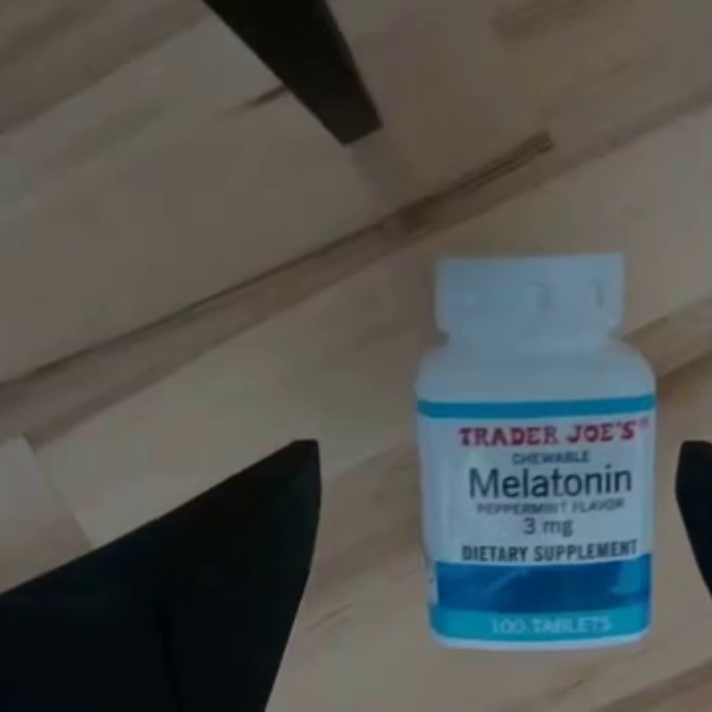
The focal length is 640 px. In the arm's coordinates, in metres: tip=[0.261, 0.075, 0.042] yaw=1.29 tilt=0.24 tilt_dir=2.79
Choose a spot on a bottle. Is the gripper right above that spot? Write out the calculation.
Bottle: pixel (536, 402)
Spot straight below the gripper: (502, 452)
Error right in the image ≈ 0.006 m
Error up in the image ≈ 0.010 m
Image right, in the arm's axes = (cos(yaw), sin(yaw)) = (cos(1.29), sin(1.29)) = (0.277, 0.961)
Image up, in the arm's axes = (-sin(yaw), cos(yaw)) = (-0.961, 0.277)
Move = error right × image right + error up × image up = 0.006 × (0.277, 0.961) + 0.010 × (-0.961, 0.277) = (-0.008, 0.009) m
Goal = tip + move = (0.261, 0.075) + (-0.008, 0.009) = (0.253, 0.084) m
Distance to move = √((-0.008)² + 0.009²) = 0.012 m
Lined up (within 0.02 m)? 0.012 < 0.02, so yes
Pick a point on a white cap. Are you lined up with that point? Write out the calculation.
White cap: pixel (501, 295)
Spot straight below the gripper: (502, 452)
Error right in the image ≈ 0.000 m
Error up in the image ≈ 0.030 m
Image right, in the arm's axes = (cos(yaw), sin(yaw)) = (cos(1.29), sin(1.29)) = (0.277, 0.961)
Image up, in the arm's axes = (-sin(yaw), cos(yaw)) = (-0.961, 0.277)
Move = error right × image right + error up × image up = 0.000 × (0.277, 0.961) + 0.030 × (-0.961, 0.277) = (-0.029, 0.008) m
Goal = tip + move = (0.261, 0.075) + (-0.029, 0.008) = (0.232, 0.083) m
Distance to move = √((-0.029)² + 0.008²) = 0.030 m
Lined up (within 0.02 m)? 0.030 ≥ 0.02, so no
